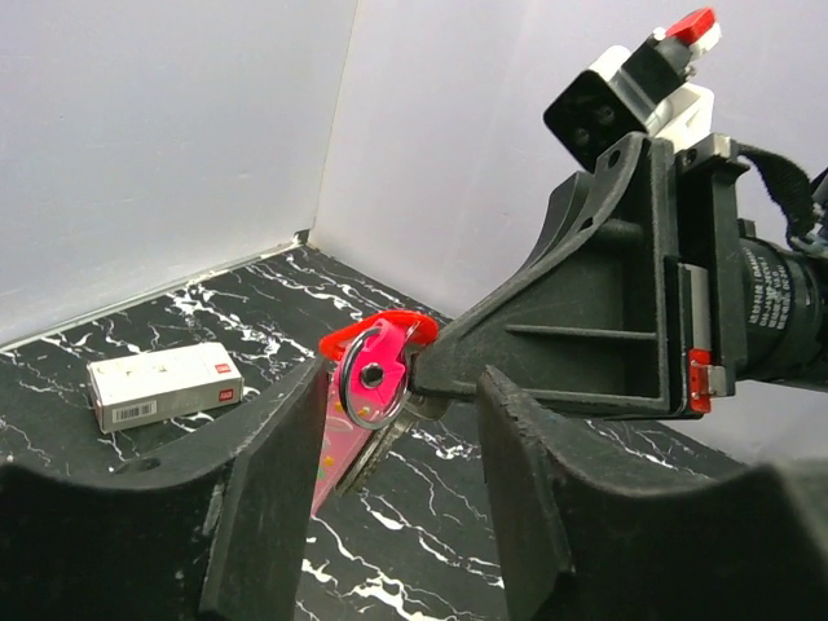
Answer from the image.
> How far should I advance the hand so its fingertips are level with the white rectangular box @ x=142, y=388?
5.2in
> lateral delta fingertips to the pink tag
0.6in to the left
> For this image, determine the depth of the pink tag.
5.8in
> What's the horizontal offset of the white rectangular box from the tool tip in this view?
8.3in to the left
